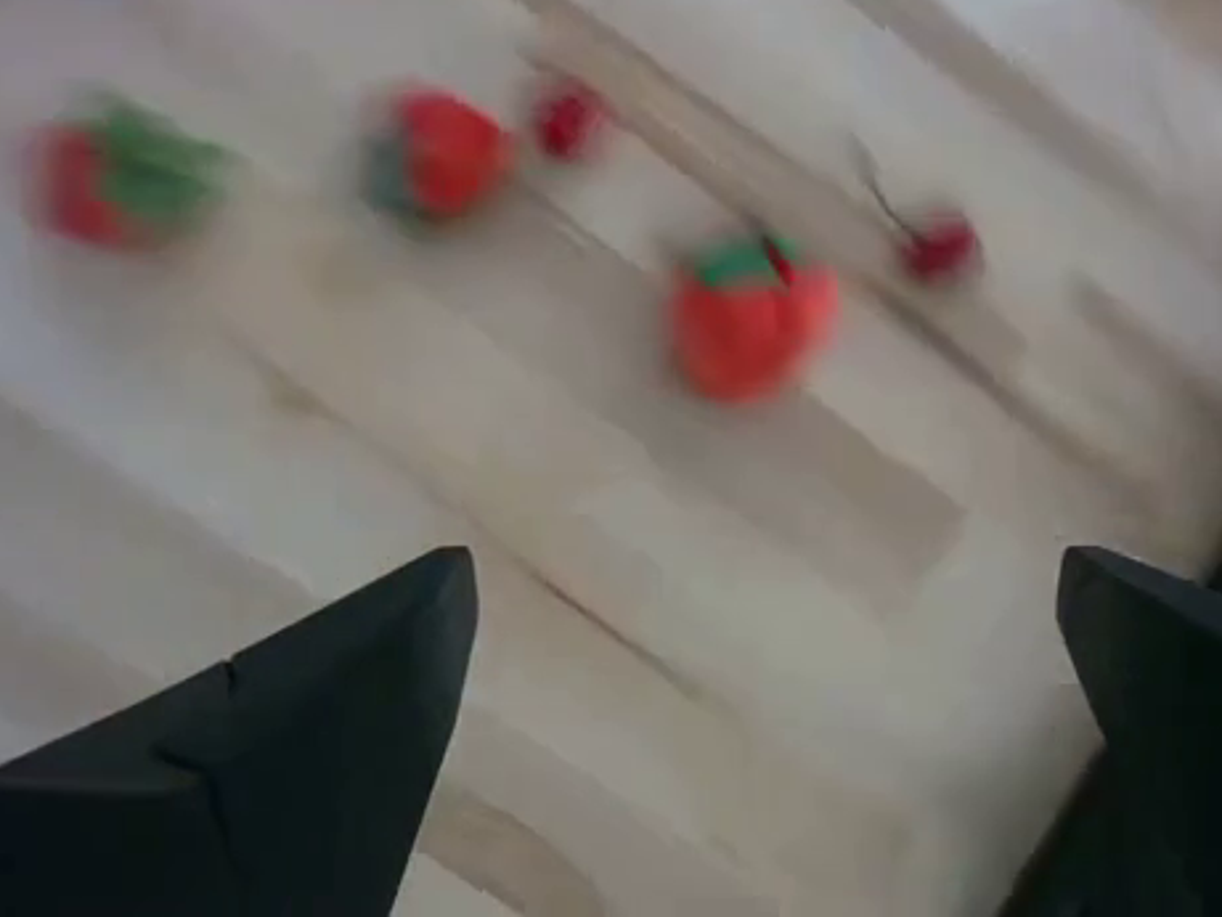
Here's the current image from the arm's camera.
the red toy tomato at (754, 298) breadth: 4.1 cm.
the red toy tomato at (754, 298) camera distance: 23.4 cm.
